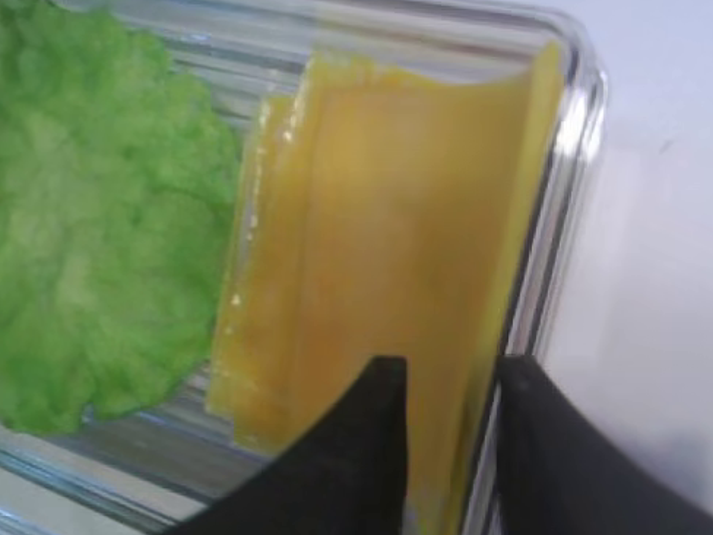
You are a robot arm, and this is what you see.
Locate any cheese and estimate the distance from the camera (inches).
(376, 255), 6.4 inches
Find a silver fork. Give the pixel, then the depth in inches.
I can't see the silver fork here.
